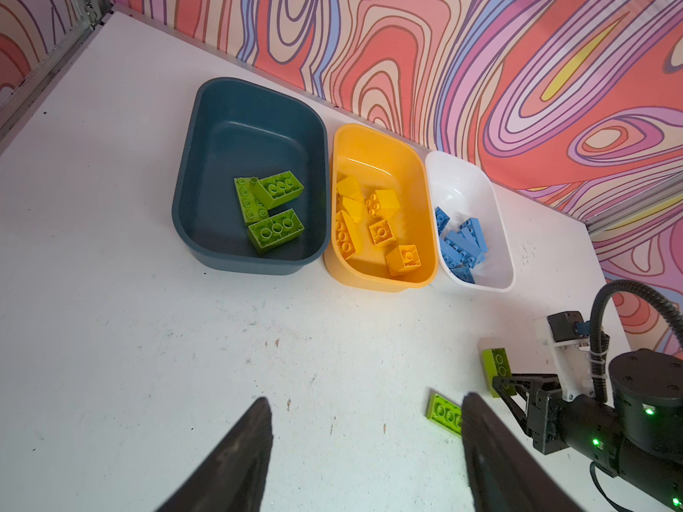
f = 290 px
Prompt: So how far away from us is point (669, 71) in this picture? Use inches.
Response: Approximately 18.2in.

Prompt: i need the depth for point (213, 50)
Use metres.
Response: Depth: 0.506m.

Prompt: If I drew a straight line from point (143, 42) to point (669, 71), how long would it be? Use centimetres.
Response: Looks like 87.6cm.

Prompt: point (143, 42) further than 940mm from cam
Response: No.

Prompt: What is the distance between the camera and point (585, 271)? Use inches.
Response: It's roughly 26.5in from the lens.

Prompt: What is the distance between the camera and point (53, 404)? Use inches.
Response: It's roughly 10.5in from the lens.

